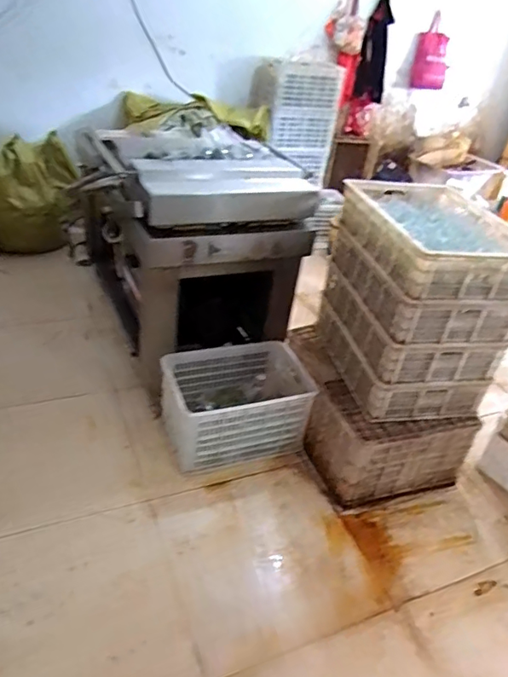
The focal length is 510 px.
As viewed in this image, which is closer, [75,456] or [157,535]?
[157,535]

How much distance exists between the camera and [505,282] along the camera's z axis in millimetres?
1520

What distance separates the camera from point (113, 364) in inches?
84.06

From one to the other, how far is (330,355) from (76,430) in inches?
38.98

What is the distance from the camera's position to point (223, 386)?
203.7 centimetres

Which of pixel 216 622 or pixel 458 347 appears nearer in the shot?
pixel 216 622

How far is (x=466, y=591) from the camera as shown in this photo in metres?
1.587

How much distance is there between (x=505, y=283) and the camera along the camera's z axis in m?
1.522

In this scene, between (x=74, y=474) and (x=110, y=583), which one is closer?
(x=110, y=583)

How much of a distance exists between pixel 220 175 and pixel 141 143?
0.282m

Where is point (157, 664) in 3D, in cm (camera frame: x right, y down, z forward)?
(-25.0, 84.4, 132.9)

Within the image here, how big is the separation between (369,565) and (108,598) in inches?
31.13

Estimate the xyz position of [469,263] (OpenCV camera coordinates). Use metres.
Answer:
(0.617, -0.214, 1.473)

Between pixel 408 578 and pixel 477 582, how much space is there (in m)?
0.226

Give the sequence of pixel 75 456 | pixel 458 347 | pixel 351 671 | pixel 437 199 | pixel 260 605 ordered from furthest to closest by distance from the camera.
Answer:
pixel 437 199, pixel 75 456, pixel 458 347, pixel 260 605, pixel 351 671

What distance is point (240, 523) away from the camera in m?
1.680

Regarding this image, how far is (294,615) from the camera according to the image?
1.463 meters

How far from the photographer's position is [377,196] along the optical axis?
1929 millimetres

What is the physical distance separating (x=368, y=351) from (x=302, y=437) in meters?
0.418

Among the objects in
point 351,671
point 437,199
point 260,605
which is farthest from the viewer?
point 437,199

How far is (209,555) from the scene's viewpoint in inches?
62.27

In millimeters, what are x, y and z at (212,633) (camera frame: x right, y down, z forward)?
(-113, 811, 1411)

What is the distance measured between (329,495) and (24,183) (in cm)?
198.0
